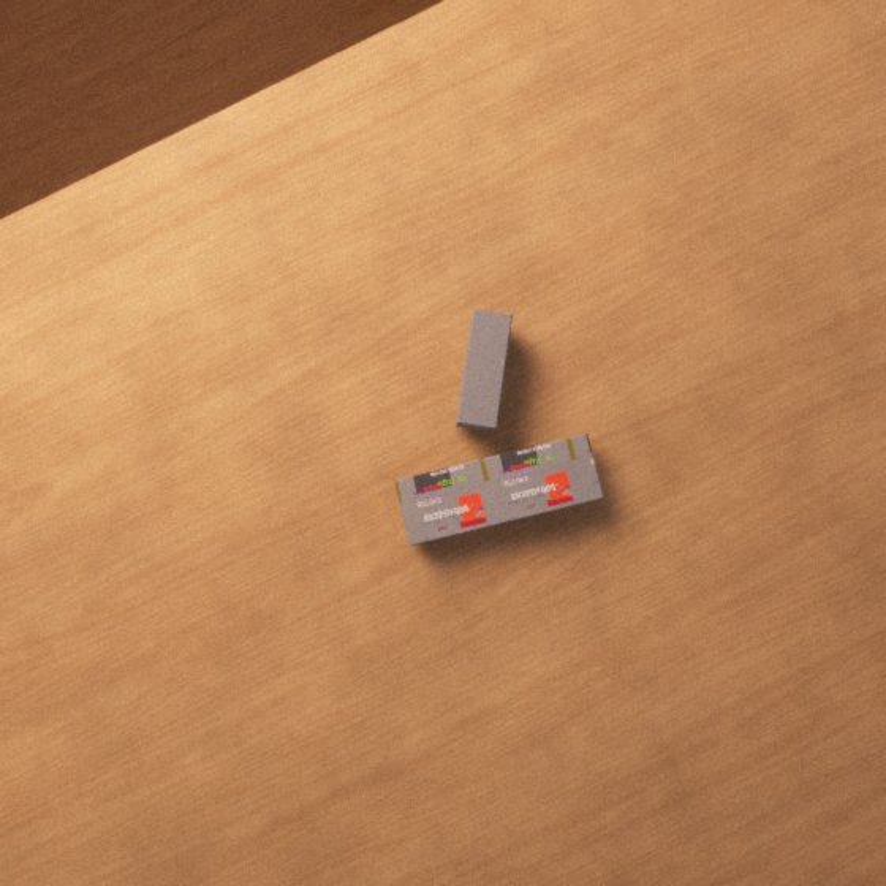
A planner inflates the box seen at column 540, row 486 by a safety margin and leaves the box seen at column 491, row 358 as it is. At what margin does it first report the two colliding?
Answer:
About 0.015 meters.
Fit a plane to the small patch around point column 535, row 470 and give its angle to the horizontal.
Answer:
About 0°.
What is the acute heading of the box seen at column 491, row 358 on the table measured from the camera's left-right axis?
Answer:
About 82°.
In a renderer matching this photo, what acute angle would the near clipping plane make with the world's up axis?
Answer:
About 88°.
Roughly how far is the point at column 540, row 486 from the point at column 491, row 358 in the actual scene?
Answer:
About 0.084 meters.
